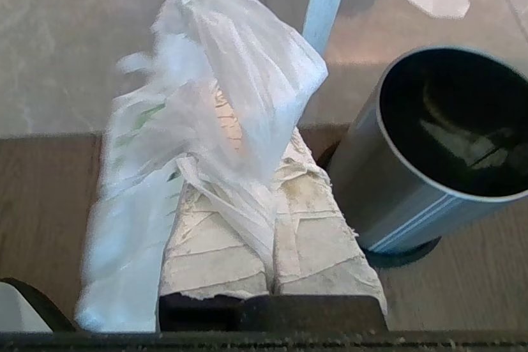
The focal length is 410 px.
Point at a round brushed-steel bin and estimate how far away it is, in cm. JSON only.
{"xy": [451, 148], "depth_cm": 57.5}
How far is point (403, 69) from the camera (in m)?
0.512
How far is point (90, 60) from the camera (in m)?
0.870
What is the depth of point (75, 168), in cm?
75.3
